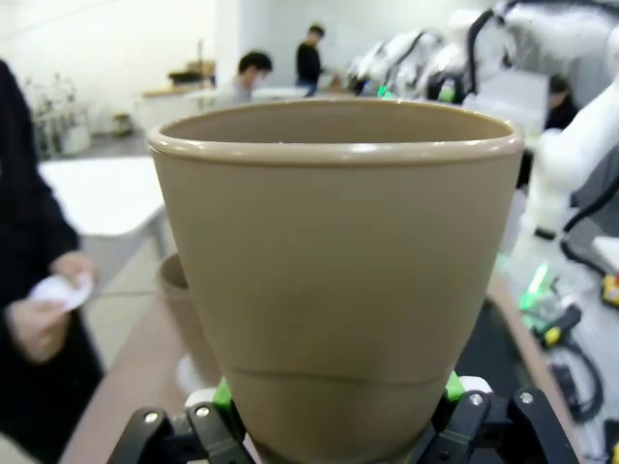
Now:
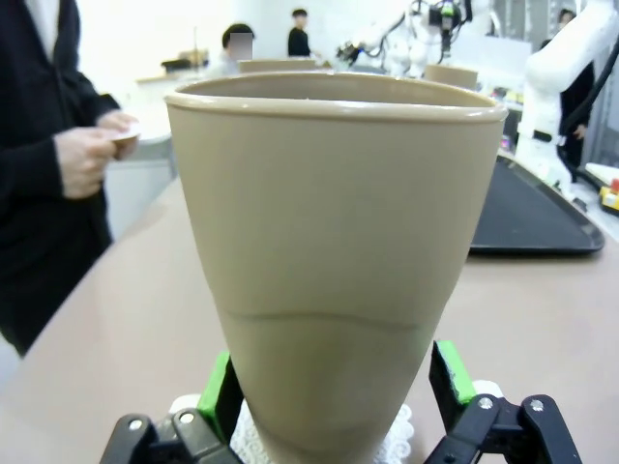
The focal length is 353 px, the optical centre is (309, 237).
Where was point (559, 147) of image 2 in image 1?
[563, 242]
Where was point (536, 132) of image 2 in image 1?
[539, 229]
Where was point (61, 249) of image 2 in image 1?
[35, 393]
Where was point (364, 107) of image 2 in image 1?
moved
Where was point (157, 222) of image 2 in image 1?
[105, 415]
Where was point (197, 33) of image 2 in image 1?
[205, 46]
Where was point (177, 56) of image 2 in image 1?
[183, 67]
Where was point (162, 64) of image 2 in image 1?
[169, 76]
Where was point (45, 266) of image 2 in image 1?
[24, 406]
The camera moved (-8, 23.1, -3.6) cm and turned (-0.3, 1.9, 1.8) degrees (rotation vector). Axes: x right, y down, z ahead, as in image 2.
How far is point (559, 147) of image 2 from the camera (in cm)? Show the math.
Match in image 1: (563, 242)
Lens distortion: too large to triangulate
Depth by eye ~ 75.9 cm
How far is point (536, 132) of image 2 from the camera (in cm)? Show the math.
Match in image 1: (539, 229)
Lens distortion: too large to triangulate
Depth by eye ~ 74.3 cm
